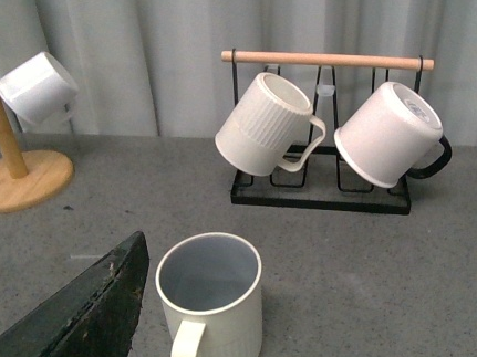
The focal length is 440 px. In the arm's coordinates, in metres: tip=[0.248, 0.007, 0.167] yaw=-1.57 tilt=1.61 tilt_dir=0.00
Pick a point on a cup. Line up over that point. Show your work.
Cup: at (208, 276)
Where the gripper would land: below the picture
Error right in the picture ≈ -0.083 m
Error up in the picture ≈ 0.220 m
Picture right, in the arm's axes = (cos(yaw), sin(yaw)) = (cos(-1.57), sin(-1.57)) = (0.001, -1.000)
Picture up, in the arm's axes = (-sin(yaw), cos(yaw)) = (1.000, 0.001)
Move = error right × picture right + error up × picture up = -0.083 × (0.001, -1.000) + 0.220 × (1.000, 0.001) = (0.220, 0.083) m
Target = tip + move = (0.248, 0.007) + (0.220, 0.083) = (0.468, 0.090) m
Length of the move = √(0.220² + 0.083²) = 0.235 m
Already lined up (within 0.02 m)? 0.235 ≥ 0.02, so no
